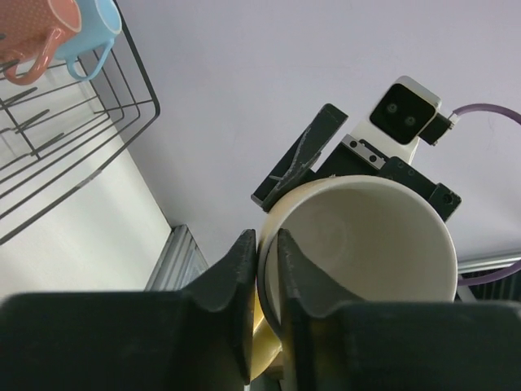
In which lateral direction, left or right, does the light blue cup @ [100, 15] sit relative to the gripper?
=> left
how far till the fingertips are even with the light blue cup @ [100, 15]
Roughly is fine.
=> about 15 in
